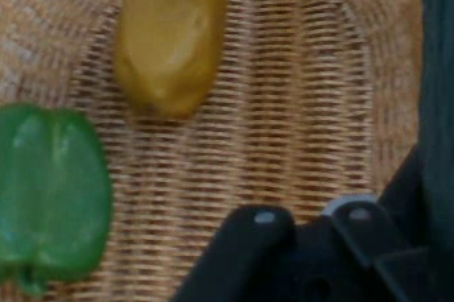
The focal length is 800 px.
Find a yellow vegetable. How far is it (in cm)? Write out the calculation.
Pixel: (172, 28)
Opposite edges: (119, 27), (222, 43)
Size in pixels = sqrt((222 - 119)^2 + (43 - 27)^2) = 104 px
Physical size: about 5.3 cm
Distance from the camera = focal length * physical size / size in pixels = 800 * 5.3 / 104 = 40.8 cm
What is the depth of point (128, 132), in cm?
44.1
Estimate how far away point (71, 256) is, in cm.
34.7
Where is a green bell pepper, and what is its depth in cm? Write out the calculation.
Pixel: (31, 197)
Opposite edges: (18, 283), (47, 110)
Size in pixels = sqrt((47 - 18)^2 + (283 - 110)^2) = 175 px
Physical size: about 7.9 cm
Distance from the camera = focal length * physical size / size in pixels = 800 * 7.9 / 175 = 36.1 cm
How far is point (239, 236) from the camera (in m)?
0.126
